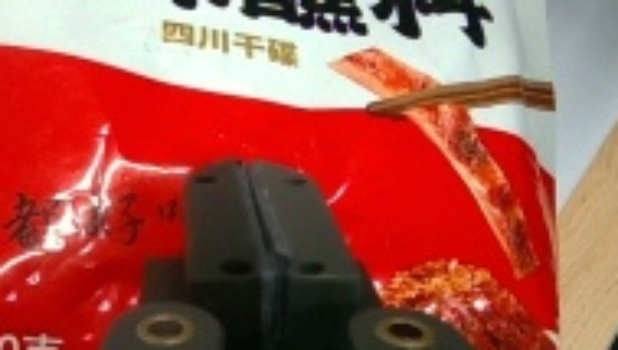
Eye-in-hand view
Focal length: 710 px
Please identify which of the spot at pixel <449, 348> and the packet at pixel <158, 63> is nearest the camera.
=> spot at pixel <449, 348>
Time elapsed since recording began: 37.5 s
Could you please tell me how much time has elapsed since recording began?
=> 37.5 seconds
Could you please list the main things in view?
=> A red and white food packet, a dark two-jawed gripper and part of a light wooden surface are in view.
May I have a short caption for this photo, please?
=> Gripper over a Chinese seasoning packet
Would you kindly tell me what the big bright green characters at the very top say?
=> The big characters at the top are actually black, and they are partly cut off, so I can't read them in full.
